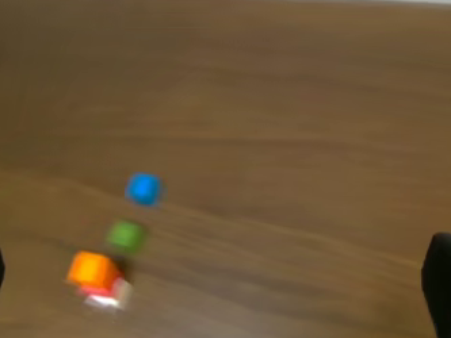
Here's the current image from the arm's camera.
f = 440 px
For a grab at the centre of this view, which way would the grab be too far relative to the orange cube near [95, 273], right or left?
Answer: right
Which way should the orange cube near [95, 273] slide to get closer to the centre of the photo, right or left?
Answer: right
